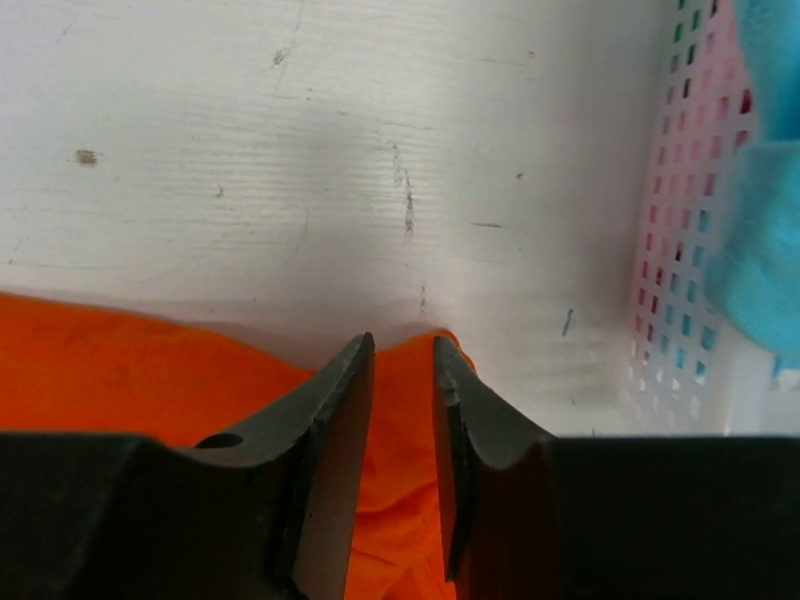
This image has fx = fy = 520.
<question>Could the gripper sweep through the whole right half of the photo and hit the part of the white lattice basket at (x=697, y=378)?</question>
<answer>yes</answer>
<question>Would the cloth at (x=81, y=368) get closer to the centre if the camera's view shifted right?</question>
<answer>no</answer>
